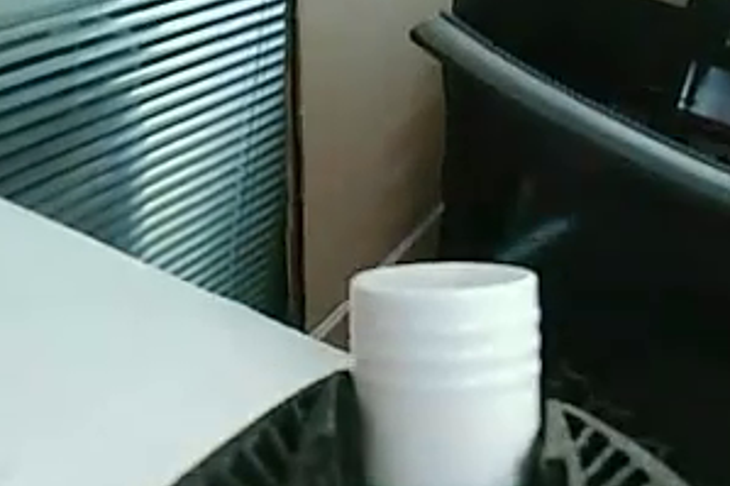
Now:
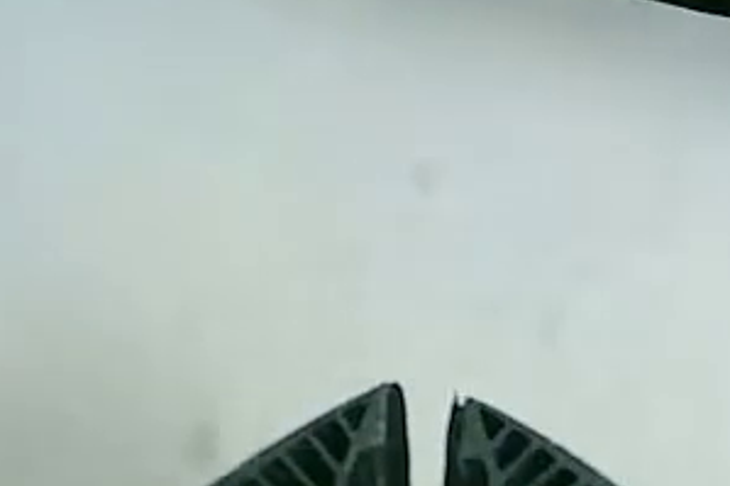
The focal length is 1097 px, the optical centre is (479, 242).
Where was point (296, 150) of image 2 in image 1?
out of view
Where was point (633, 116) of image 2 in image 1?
out of view
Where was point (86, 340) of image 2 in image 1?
out of view
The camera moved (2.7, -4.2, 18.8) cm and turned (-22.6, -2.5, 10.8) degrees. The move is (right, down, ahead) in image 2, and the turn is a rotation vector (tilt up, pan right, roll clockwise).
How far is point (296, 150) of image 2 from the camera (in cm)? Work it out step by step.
Same point in image 1: out of view, so can't triangulate
Depth ≈ 41.1 cm
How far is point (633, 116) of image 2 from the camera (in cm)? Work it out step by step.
Same point in image 1: out of view, so can't triangulate
Depth ≈ 42.3 cm
